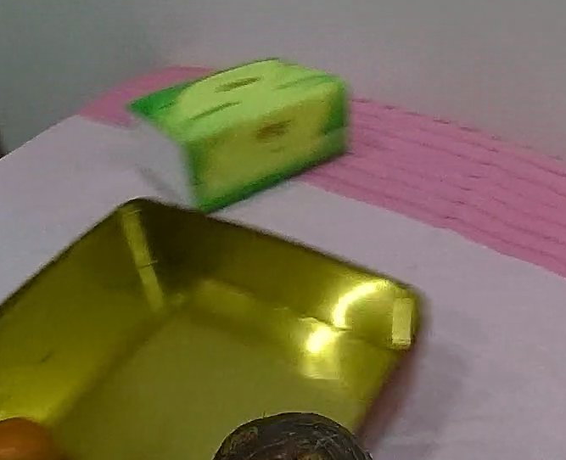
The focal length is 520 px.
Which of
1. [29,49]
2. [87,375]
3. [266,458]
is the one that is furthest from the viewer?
[29,49]

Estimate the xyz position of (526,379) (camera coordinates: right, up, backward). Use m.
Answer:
(0.118, -0.068, -0.226)

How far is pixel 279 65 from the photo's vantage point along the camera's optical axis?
39.1cm

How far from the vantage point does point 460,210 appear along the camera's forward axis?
337 mm

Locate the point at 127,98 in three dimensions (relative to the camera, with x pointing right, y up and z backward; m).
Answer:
(-0.168, 0.151, -0.551)

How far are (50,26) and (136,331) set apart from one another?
67.6 centimetres

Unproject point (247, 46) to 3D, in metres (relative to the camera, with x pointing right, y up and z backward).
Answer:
(-0.037, 0.200, -0.539)

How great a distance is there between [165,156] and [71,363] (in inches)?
6.23

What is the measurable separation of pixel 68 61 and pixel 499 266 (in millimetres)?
723

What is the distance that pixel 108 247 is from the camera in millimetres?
279

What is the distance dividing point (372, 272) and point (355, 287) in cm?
1.4

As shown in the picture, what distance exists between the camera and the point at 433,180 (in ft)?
1.22

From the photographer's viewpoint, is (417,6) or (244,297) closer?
(244,297)

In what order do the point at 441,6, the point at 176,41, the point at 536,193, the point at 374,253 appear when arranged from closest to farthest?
the point at 374,253, the point at 536,193, the point at 441,6, the point at 176,41

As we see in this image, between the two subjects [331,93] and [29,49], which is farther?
[29,49]

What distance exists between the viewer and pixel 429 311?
267mm

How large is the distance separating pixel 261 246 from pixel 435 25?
10.66 inches

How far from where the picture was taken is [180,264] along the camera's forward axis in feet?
0.99

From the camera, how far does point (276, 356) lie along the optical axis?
0.25 m

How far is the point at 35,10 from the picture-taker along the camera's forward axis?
740 millimetres

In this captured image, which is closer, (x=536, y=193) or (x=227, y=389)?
(x=227, y=389)

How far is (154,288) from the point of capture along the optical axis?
29.3 cm

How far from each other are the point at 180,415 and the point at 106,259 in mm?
101
